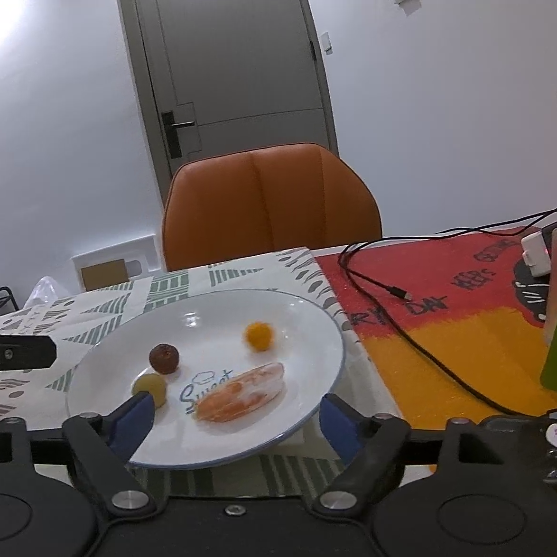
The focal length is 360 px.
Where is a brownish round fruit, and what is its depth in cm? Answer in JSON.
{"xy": [162, 358], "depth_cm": 28.4}
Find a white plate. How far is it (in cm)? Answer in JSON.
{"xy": [205, 326], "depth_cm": 32.4}
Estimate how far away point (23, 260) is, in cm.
166.7
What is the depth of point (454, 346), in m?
0.259
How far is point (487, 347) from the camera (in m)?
0.246
